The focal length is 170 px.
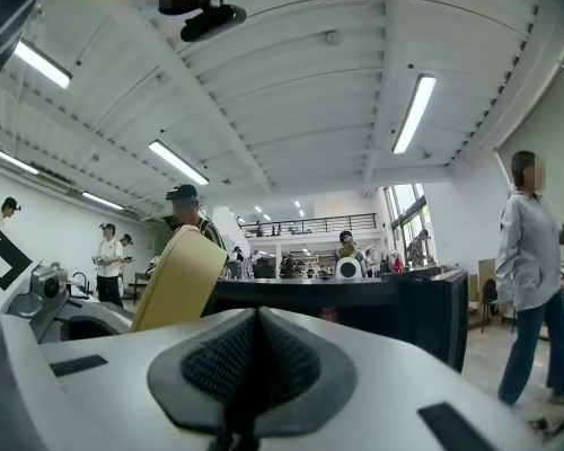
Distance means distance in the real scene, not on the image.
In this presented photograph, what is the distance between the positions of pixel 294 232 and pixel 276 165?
298.9 centimetres

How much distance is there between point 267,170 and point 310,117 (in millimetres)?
1433

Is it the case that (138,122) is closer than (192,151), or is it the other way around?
(138,122)

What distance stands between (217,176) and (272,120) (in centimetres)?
183.4

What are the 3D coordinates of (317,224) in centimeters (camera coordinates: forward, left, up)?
(595.7, -124.5, 1.7)

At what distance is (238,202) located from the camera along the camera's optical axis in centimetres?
402.4

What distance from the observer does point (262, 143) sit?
259.5 cm

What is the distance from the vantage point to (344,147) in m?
2.76

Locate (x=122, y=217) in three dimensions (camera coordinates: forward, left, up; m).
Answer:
(3.878, 4.871, 0.236)

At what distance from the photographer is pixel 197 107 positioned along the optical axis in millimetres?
1668

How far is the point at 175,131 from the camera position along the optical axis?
6.792 ft

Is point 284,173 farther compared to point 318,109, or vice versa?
point 284,173

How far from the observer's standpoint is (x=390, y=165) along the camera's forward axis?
328.0 centimetres

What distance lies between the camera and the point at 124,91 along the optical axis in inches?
48.46

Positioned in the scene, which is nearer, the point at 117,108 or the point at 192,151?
the point at 117,108

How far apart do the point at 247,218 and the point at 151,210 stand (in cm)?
309.4

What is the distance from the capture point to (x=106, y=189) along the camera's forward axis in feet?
10.21
